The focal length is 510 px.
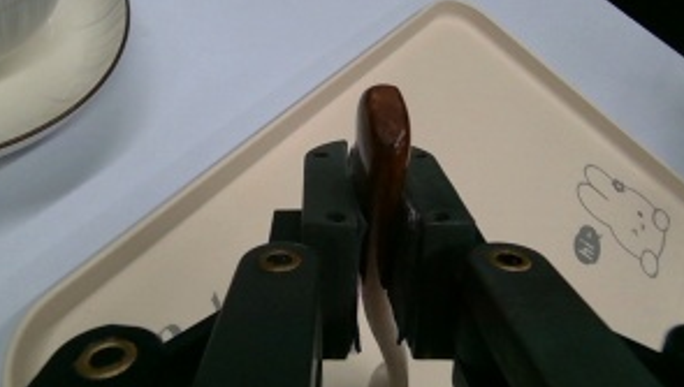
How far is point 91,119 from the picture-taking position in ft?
0.73

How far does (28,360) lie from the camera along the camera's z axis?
0.17 m

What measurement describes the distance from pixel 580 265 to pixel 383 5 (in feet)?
0.71

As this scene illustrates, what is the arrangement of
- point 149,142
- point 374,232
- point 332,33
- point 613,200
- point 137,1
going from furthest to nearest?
point 613,200, point 332,33, point 137,1, point 149,142, point 374,232

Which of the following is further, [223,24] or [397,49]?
[397,49]

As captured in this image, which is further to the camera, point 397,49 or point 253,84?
point 397,49

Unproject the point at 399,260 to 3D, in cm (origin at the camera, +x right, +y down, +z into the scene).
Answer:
(1.0, 1.2, 9.2)

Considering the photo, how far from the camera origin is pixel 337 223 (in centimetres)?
8.3

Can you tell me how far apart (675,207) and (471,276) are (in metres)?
0.38

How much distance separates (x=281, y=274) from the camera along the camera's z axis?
0.238ft

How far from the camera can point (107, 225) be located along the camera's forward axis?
20.7 centimetres

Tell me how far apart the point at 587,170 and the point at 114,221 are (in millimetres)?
307

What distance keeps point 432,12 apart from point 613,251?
7.98 inches

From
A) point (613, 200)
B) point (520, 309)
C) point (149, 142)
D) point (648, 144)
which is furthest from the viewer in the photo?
point (648, 144)

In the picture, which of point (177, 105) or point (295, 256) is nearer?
point (295, 256)

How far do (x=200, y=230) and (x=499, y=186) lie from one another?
0.18 metres

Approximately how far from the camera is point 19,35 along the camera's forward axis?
0.605 feet

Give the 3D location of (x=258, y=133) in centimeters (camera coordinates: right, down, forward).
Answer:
(-4.1, -2.9, 24.3)

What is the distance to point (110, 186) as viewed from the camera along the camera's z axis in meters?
0.21

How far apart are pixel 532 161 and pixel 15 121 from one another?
0.961 ft

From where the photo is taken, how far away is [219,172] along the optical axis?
22.6cm

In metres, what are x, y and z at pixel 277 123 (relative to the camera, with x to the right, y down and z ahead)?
(-0.032, -0.035, 0.250)

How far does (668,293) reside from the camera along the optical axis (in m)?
0.33
